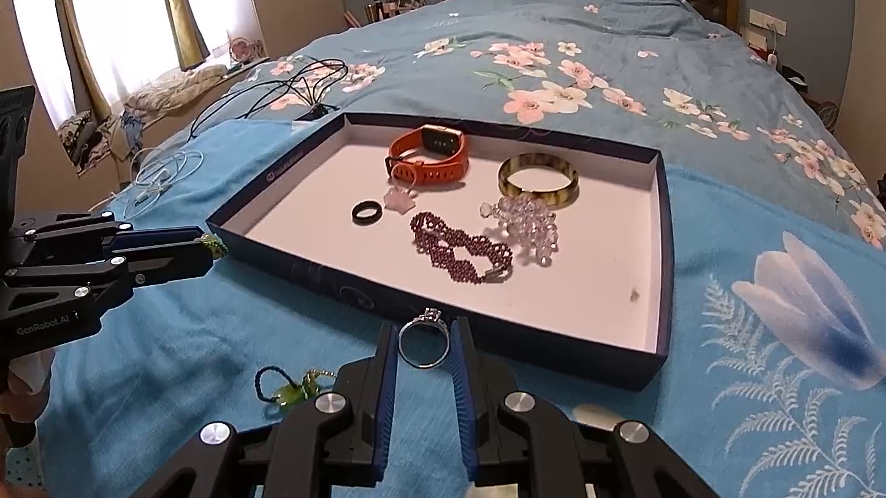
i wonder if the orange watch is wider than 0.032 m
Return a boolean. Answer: true
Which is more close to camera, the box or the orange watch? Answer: the box
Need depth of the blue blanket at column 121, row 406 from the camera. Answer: 0.167 m
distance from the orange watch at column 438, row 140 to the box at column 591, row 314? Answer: 0.200 m
